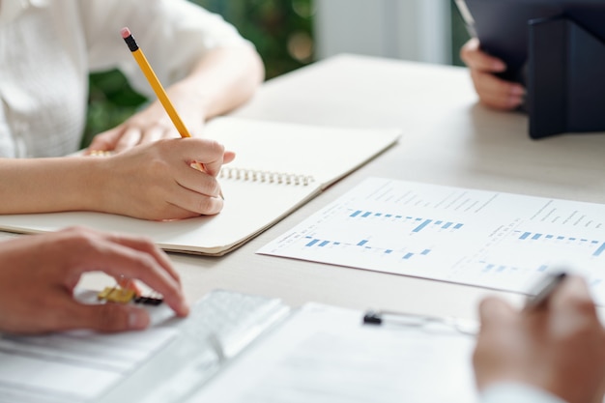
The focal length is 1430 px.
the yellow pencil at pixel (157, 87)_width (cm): 0.8
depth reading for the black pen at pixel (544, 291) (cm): 93.0
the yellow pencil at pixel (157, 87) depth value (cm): 121.5
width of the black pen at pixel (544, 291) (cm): 1.1
